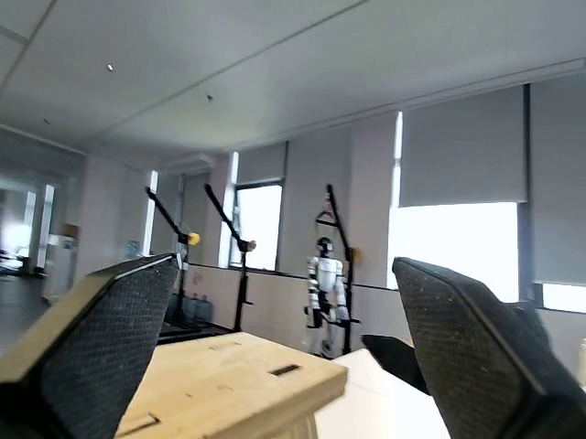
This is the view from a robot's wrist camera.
Query: Verify: the point at (472, 47) has smaller depth from the camera than the seat board @ (230, 375). (yes/no)
Result: No.
Query: Work out how far the point at (497, 167) is from the camera's viewpoint. Tell me briefly.
Result: About 200.6 centimetres.
Query: How far away from the viewer does the point at (538, 169) sit? Tell me briefly.
Result: Maybe 186.8 centimetres.
Query: At what distance from the camera does the point at (423, 311) appear? Tell me briefly.
Result: Maybe 7.9 centimetres.
Query: Between the point at (462, 306) and the point at (298, 416), which is further from where the shot was taken? Answer in a sentence.
Result: I think the point at (298, 416).
